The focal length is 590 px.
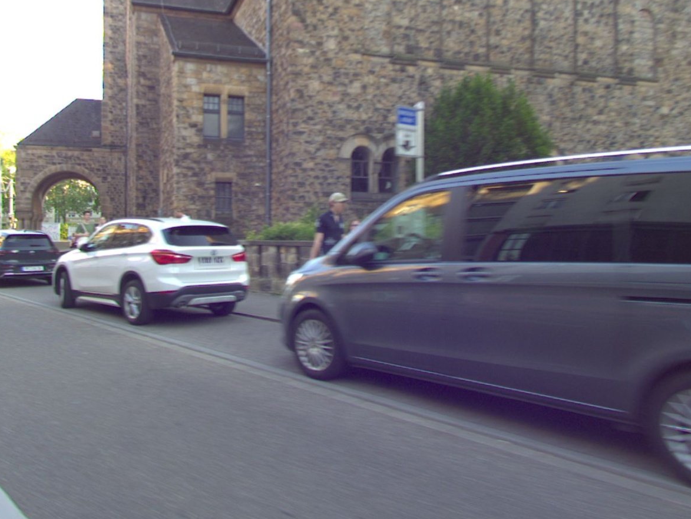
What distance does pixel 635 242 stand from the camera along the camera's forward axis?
3755 mm

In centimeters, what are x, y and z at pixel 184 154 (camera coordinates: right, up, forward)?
(-517, 324, 1822)

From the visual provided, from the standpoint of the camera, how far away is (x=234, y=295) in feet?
29.1

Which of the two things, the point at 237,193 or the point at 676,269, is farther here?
the point at 237,193

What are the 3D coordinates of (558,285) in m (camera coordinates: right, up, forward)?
(1.35, -0.15, 3.97)

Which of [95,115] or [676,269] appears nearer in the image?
[676,269]

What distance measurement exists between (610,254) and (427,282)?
1.33 metres

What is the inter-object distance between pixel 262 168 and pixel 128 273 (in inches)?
435

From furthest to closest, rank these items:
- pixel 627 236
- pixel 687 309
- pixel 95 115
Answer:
pixel 95 115 → pixel 627 236 → pixel 687 309

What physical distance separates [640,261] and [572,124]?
62.0ft

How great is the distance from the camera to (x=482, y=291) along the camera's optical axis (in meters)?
4.37

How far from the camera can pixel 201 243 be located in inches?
333

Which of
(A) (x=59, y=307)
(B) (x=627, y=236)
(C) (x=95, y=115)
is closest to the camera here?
(B) (x=627, y=236)

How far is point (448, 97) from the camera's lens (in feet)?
57.5

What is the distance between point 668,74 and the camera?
22495 millimetres

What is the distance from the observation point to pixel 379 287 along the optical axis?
200 inches

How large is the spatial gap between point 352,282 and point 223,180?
14.4m

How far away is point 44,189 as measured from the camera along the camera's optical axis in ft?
135

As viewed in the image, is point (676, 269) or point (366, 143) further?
point (366, 143)

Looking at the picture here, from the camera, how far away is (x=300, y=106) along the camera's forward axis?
17.2 meters

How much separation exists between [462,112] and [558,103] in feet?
18.5

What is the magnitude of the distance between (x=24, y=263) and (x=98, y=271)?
609cm

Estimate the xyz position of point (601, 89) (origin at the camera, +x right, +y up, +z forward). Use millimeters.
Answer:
(8863, 5803, 21371)
